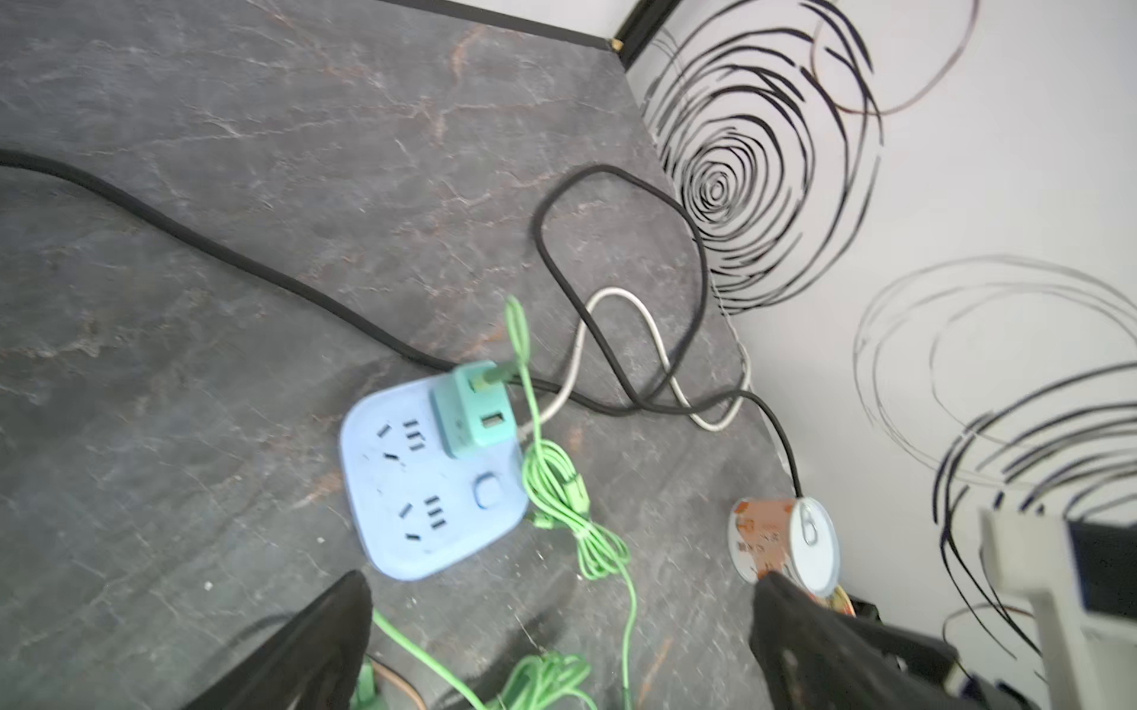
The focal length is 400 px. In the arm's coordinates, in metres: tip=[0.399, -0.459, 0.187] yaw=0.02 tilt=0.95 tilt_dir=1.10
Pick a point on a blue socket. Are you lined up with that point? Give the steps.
Blue socket: pixel (417, 516)
Spot straight below the gripper: (414, 541)
Offset right in the image ~ 0.000 m
Offset up in the image ~ 0.012 m
Image right, in the arm's axes = (cos(yaw), sin(yaw)) = (cos(0.02), sin(0.02)) = (1.000, 0.020)
Image up, in the arm's axes = (-sin(yaw), cos(yaw)) = (-0.020, 1.000)
Move = offset right * image right + offset up * image up = 0.000 * (1.000, 0.020) + 0.012 * (-0.020, 1.000) = (0.000, 0.012) m
New position = tip + move = (0.399, -0.459) + (0.000, 0.012) = (0.399, -0.447) m
Length of the move = sqrt(0.000**2 + 0.012**2) = 0.012 m
Lined up (within 0.02 m)? 0.012 < 0.02, so yes
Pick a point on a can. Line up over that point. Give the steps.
Can: pixel (781, 547)
Spot straight below the gripper: (414, 541)
Offset right in the image ~ 0.298 m
Offset up in the image ~ -0.017 m
Image right, in the arm's axes = (cos(yaw), sin(yaw)) = (cos(0.02), sin(0.02)) = (1.000, 0.020)
Image up, in the arm's axes = (-sin(yaw), cos(yaw)) = (-0.020, 1.000)
Move = offset right * image right + offset up * image up = 0.298 * (1.000, 0.020) + (-0.017) * (-0.020, 1.000) = (0.298, -0.011) m
New position = tip + move = (0.399, -0.459) + (0.298, -0.011) = (0.697, -0.470) m
Length of the move = sqrt(0.298**2 + (-0.011)**2) = 0.298 m
Lined up before the move (within 0.02 m)? 0.298 >= 0.02, so no
